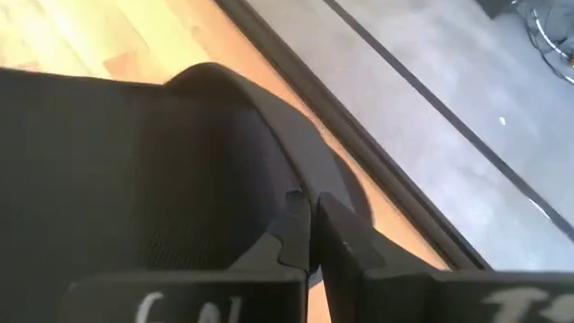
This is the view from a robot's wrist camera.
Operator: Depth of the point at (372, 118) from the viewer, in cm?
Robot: Approx. 147.7 cm
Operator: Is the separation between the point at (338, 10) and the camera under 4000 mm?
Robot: Yes
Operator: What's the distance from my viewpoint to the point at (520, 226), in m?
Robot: Approx. 1.403 m
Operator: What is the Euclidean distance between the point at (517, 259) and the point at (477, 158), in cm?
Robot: Approx. 48.2 cm
